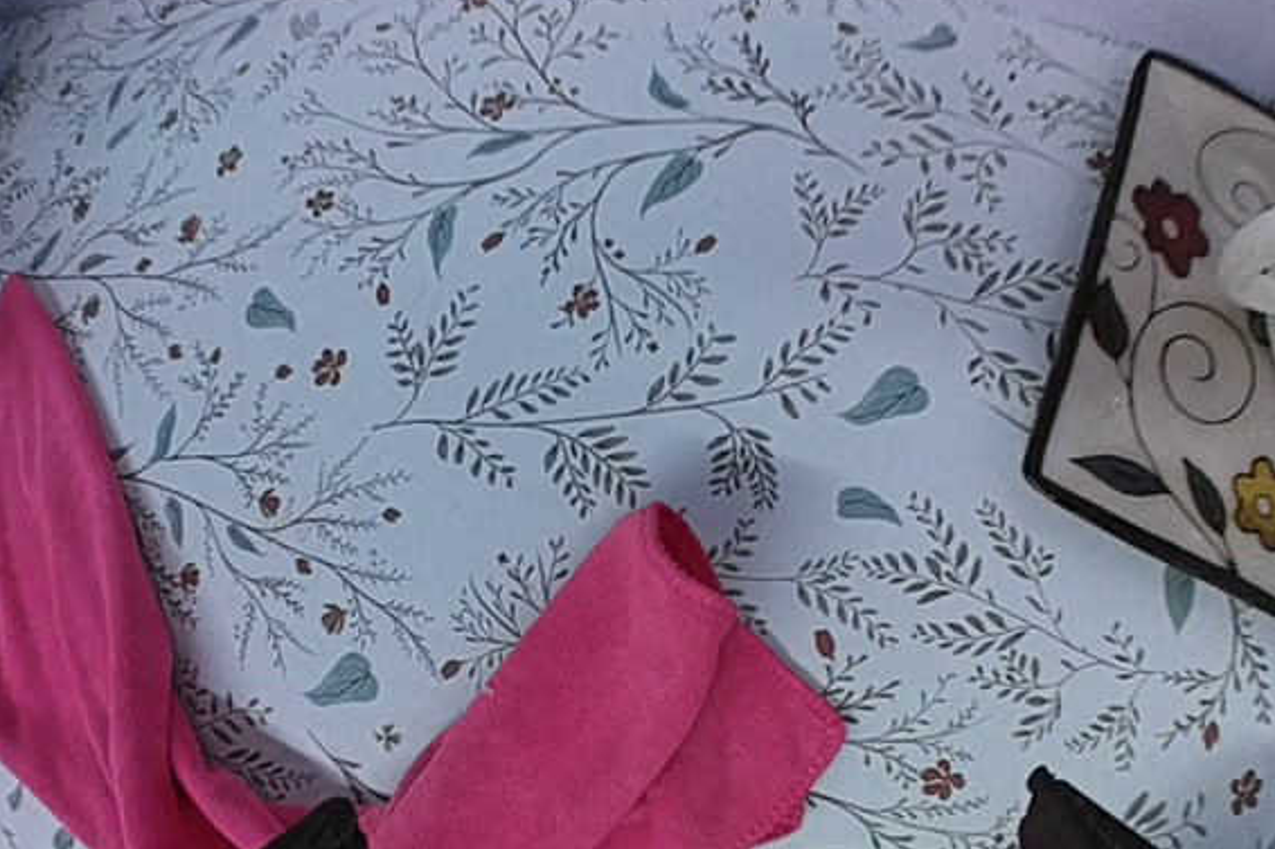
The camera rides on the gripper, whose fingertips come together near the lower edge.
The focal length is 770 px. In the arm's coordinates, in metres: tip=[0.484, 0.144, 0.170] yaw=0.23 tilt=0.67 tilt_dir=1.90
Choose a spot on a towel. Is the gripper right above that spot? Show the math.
Towel: pixel (645, 746)
Where the gripper would land: (735, 715)
Gap right in the image ≈ -0.026 m
Gap up in the image ≈ -0.007 m
Image right, in the arm's axes = (cos(yaw), sin(yaw)) = (cos(0.23), sin(0.23)) = (0.974, 0.228)
Image up, in the arm's axes = (-sin(yaw), cos(yaw)) = (-0.228, 0.974)
Move = gap right × image right + gap up × image up = -0.026 × (0.974, 0.228) + (-0.007) × (-0.228, 0.974) = (-0.024, -0.013) m
New position = tip + move = (0.484, 0.144) + (-0.024, -0.013) = (0.460, 0.131) m
Length of the move = √((-0.024)² + (-0.013)²) = 0.027 m
Lined up (within 0.02 m)? 0.027 ≥ 0.02, so no
